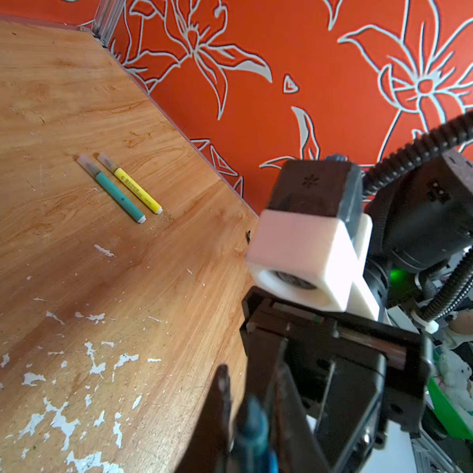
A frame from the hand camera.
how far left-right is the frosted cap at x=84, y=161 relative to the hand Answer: left by 25.6 cm
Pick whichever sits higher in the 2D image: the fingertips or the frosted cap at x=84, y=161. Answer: the frosted cap at x=84, y=161
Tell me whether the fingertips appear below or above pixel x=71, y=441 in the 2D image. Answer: above
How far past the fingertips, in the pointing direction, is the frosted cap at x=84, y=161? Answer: 36.7 cm
